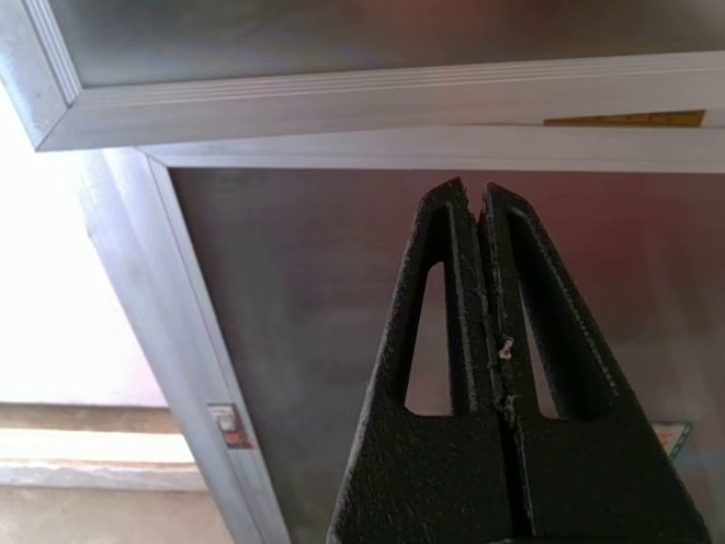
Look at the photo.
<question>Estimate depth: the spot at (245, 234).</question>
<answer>Around 19.4 in.</answer>
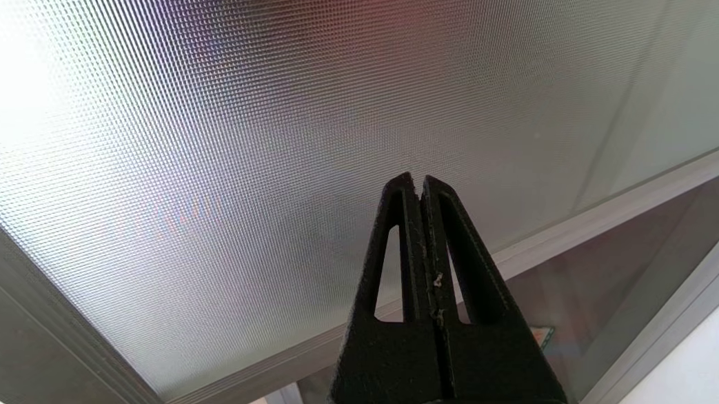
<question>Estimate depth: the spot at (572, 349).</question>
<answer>Around 26.7 in.</answer>
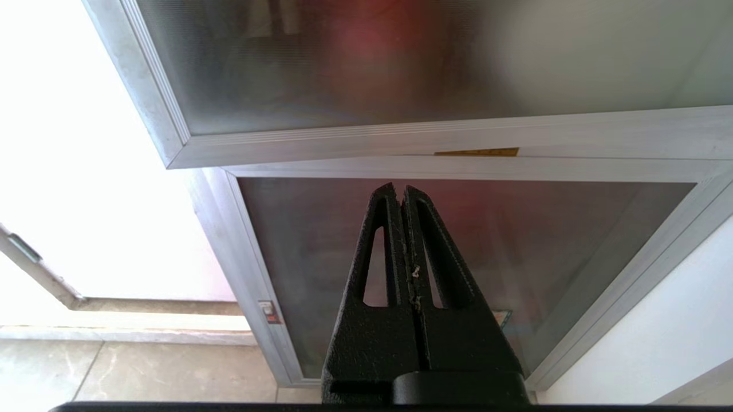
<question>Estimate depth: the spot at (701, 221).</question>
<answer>Around 18.1 in.</answer>
